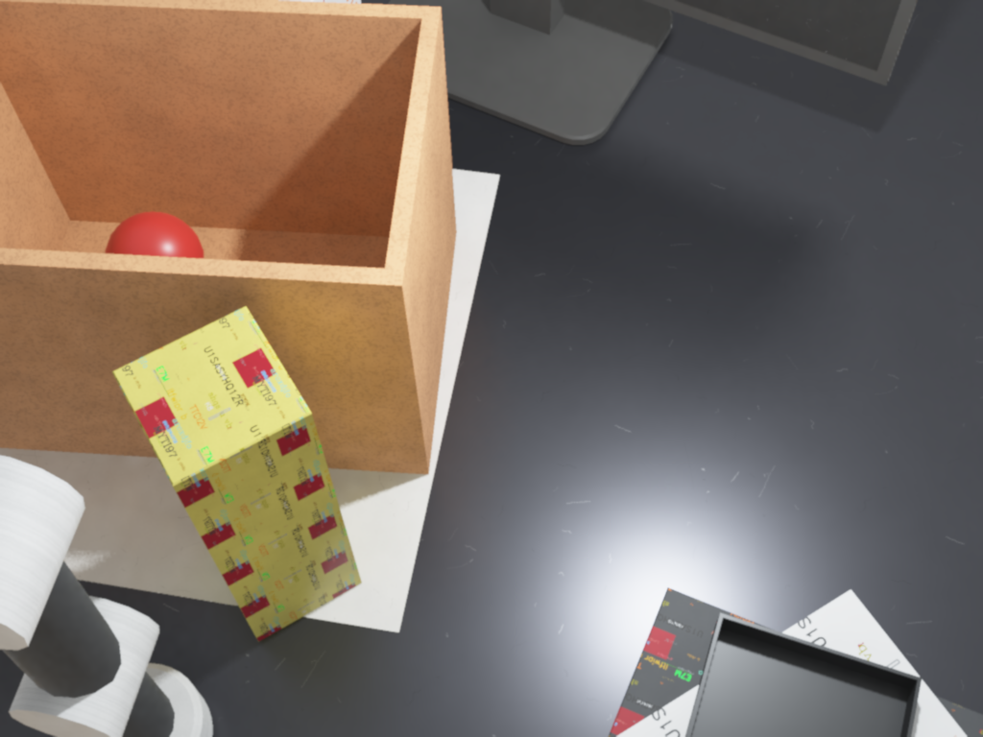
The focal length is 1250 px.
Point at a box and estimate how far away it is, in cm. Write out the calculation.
Location: (246, 468)
Endpoints: (185, 507), (317, 434)
Apparent span = √((317 − 185)² + (507 − 434)²) = 151 px
Real span ≈ 7.2 cm
Distance from the camera = focal length × real span / apparent span = 1250 × 7.2 / 151 = 59.6 cm
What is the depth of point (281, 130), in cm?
83.2
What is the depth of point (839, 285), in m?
0.899
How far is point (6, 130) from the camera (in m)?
0.824
